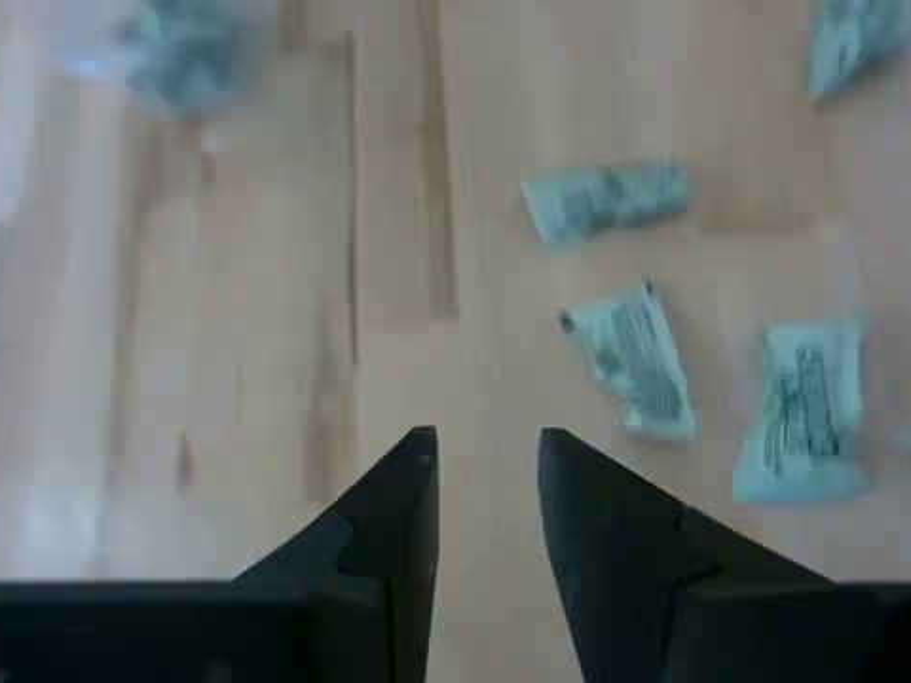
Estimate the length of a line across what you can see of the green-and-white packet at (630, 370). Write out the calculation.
True size ≈ 4.9 cm
Opposite edges: (606, 300), (654, 436)
Size in the image = √((654 - 606)² + (436 - 300)²) = 144 px
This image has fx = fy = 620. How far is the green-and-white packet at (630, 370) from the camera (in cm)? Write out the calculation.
Depth = focal length × true size / size in the image = 620 × 4.9 / 144 = 21.1 cm
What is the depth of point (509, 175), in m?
0.240
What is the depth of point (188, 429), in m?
0.264
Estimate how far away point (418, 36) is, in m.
0.277
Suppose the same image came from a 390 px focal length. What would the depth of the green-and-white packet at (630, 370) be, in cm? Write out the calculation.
Depth = focal length × true size / size in the image = 390 × 4.9 / 144 = 13.3 cm
